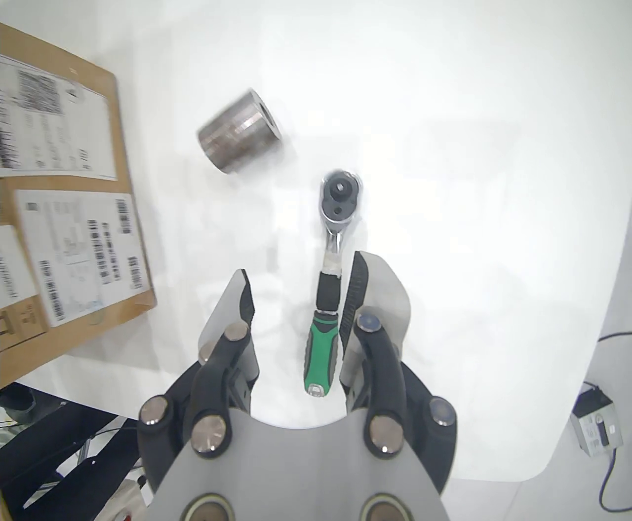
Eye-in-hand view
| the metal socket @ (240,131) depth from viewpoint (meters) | 0.164 |
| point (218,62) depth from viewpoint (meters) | 0.184 |
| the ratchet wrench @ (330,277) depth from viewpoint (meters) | 0.204 |
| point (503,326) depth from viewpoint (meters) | 0.194 |
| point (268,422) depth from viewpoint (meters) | 0.277 |
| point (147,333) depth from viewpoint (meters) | 0.281 |
